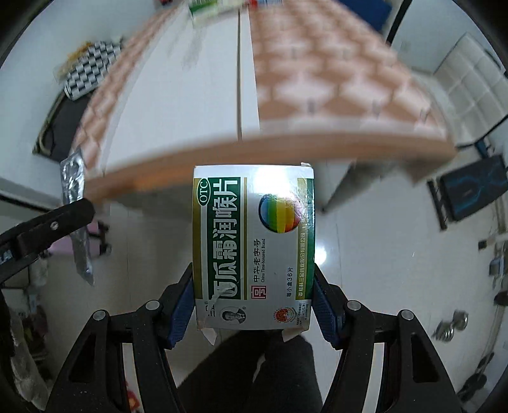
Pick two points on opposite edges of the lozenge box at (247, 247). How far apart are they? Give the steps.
True size ≈ 5.9 cm
Opposite edges: (192, 248), (314, 247)
Size in the image = √((314 − 192)² + (248 − 247)²) = 122 px
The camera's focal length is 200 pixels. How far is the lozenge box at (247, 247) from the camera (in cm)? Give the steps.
Distance from the camera = focal length × true size ÷ size in the image = 200 × 5.9 ÷ 122 = 9.7 cm
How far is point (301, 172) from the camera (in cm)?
9.3
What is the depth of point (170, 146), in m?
0.194
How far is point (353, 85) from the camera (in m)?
0.164
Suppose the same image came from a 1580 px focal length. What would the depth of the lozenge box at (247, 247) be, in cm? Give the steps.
Distance from the camera = focal length × true size ÷ size in the image = 1580 × 5.9 ÷ 122 = 76.4 cm
